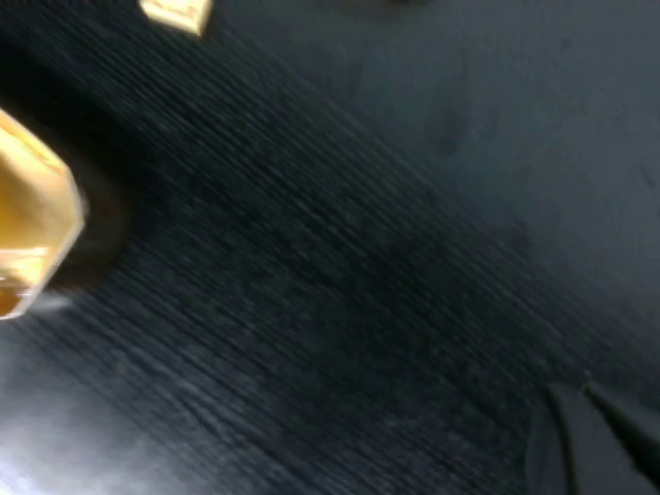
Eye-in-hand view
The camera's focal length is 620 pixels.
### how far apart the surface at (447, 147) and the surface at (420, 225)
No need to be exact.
5cm.

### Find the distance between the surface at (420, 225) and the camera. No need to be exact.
38cm.

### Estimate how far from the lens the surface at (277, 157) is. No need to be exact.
38cm.

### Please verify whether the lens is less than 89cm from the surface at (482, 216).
Yes.

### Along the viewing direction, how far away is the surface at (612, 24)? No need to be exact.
40cm.

